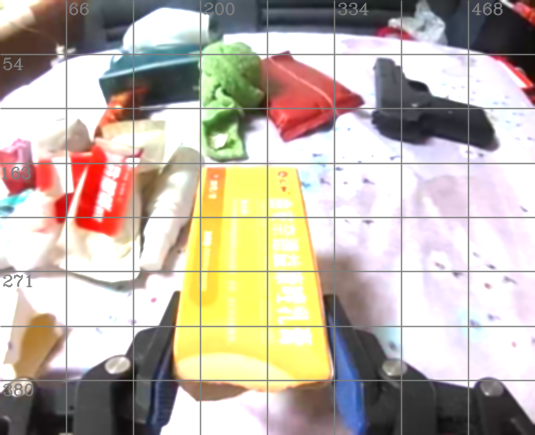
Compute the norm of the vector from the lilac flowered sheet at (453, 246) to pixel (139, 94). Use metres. 0.336
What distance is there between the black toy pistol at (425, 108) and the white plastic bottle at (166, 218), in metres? 0.236
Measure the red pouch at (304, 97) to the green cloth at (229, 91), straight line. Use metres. 0.069
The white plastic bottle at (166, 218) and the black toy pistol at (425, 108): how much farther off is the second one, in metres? 0.061
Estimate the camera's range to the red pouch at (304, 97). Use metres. 0.302
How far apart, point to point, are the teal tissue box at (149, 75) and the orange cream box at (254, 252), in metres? 0.308
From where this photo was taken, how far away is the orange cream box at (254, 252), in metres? 0.117
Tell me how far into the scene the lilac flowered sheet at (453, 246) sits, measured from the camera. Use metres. 0.192
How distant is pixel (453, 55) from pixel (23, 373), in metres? 0.583
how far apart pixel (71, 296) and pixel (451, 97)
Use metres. 0.396
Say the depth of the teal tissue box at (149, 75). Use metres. 0.339
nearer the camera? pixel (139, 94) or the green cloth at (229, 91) green cloth at (229, 91)
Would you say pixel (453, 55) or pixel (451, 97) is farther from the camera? pixel (453, 55)
